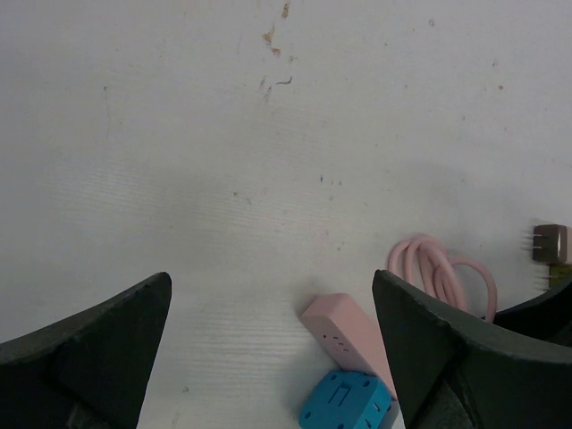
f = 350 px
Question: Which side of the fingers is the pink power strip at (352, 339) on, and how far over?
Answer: 53 mm to the right

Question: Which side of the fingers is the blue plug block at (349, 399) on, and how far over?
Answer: 49 mm to the right

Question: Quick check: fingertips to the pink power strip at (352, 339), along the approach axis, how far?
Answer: 24 mm

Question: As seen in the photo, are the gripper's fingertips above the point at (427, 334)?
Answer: yes

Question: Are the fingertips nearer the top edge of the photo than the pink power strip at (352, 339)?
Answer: yes

